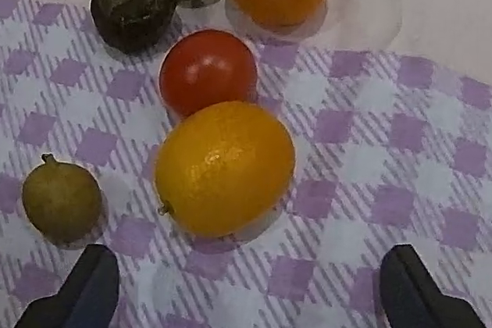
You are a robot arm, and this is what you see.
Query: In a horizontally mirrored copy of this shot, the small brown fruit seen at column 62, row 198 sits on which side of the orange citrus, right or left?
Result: right
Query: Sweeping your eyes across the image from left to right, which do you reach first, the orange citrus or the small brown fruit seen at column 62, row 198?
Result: the small brown fruit
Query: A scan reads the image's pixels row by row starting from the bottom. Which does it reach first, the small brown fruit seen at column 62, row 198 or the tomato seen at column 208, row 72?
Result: the small brown fruit
